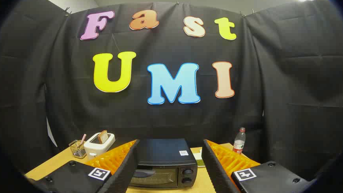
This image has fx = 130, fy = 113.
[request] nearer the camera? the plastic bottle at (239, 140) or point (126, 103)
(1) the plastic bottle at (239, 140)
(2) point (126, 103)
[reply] (1)
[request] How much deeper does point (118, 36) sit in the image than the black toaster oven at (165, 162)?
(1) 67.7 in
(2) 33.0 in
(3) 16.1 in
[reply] (3)
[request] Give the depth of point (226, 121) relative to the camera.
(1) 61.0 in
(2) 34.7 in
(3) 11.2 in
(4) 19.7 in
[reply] (2)
